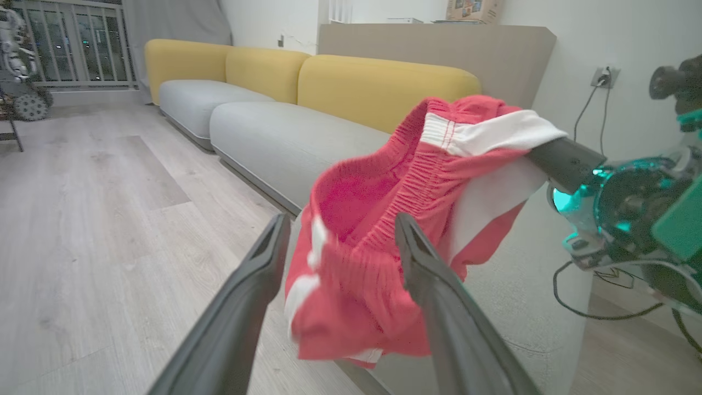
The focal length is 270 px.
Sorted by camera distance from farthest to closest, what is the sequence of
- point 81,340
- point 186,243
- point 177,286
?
1. point 186,243
2. point 177,286
3. point 81,340

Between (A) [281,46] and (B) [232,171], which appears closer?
(B) [232,171]

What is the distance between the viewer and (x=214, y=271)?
85.9cm

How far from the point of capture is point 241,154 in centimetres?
135.9

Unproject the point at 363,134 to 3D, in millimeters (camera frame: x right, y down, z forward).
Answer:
(65, -243, 1203)

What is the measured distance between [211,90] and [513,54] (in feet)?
6.140

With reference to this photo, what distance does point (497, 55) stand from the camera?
1227 millimetres

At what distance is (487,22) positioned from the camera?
55.23 inches

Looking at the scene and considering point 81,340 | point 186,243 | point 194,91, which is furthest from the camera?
point 194,91

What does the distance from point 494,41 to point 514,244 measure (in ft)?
3.683

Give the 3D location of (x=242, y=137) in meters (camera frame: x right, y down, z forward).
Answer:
(-0.530, -0.255, 1.338)

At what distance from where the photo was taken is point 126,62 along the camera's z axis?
2.972 metres

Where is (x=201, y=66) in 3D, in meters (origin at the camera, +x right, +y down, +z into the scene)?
(-1.395, -1.160, 2.510)

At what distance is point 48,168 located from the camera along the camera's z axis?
135.9 cm

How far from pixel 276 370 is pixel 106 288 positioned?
56.9cm

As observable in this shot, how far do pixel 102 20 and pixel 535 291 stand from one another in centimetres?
419.7

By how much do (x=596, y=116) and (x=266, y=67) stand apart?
210.3cm

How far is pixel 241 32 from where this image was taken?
2.974m

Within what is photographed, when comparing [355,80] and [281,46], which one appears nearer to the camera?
[355,80]

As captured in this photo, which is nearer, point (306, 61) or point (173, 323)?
point (173, 323)

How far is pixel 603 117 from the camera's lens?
3.686 feet

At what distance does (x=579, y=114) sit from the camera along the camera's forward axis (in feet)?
3.894

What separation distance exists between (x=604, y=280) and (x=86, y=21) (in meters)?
4.604
